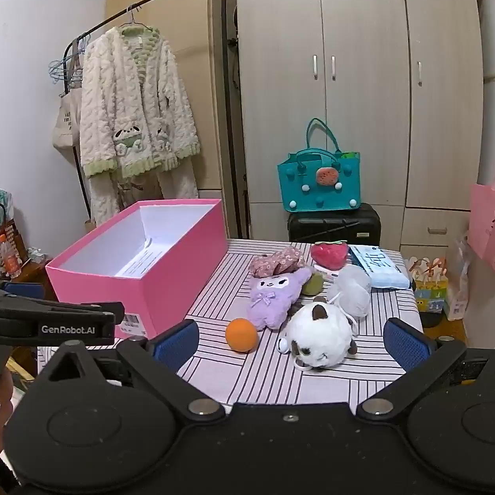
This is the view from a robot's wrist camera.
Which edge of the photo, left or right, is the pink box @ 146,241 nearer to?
Left

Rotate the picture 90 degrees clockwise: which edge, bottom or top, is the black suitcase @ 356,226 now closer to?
Bottom

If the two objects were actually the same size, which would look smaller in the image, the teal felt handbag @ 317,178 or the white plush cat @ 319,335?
The teal felt handbag

